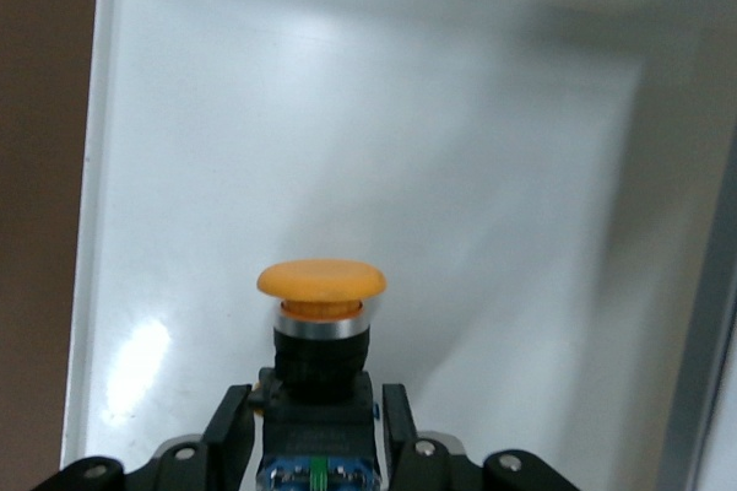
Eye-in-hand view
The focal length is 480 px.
[INFO] the button at (321, 289) gripper-relative location (inches): right: 0.1, up: 1.8, back: 0.6
